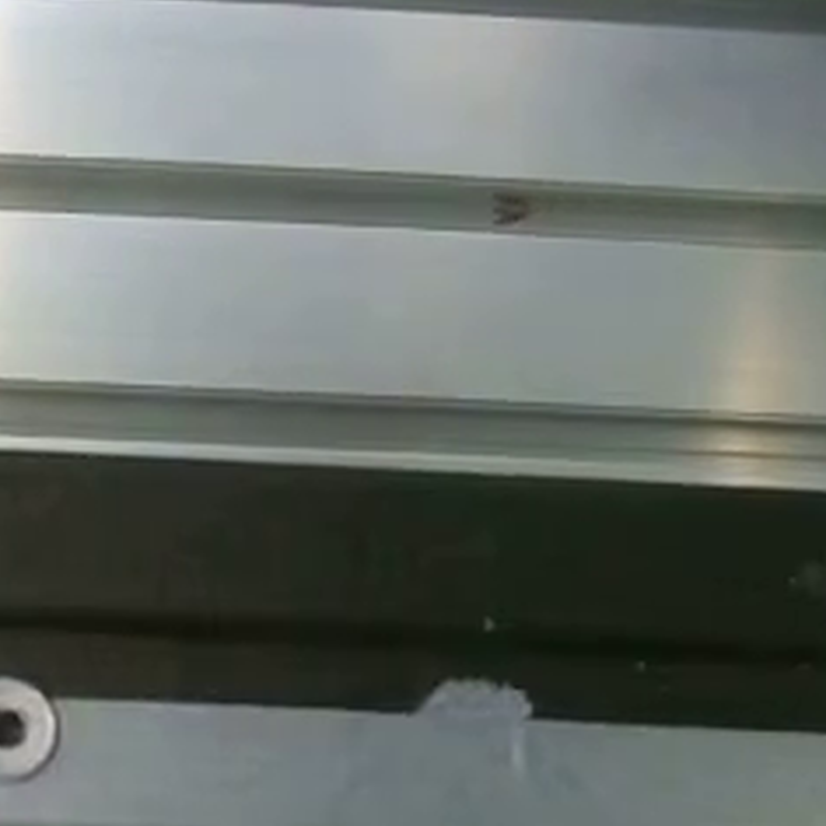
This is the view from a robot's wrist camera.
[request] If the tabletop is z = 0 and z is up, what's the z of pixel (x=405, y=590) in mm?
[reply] 178 mm.
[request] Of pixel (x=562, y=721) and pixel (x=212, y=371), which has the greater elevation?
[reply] Pixel (x=562, y=721).
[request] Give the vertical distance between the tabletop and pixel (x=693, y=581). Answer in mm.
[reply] 178 mm.
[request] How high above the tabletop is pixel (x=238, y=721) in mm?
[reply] 177 mm.
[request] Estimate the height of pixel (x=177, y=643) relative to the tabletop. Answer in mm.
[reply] 177 mm.
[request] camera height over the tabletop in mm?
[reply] 245 mm.
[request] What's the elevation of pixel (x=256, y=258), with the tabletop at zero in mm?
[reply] 0 mm.
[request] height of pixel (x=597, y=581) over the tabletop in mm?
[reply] 178 mm.
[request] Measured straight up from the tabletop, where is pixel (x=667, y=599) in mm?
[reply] 178 mm.
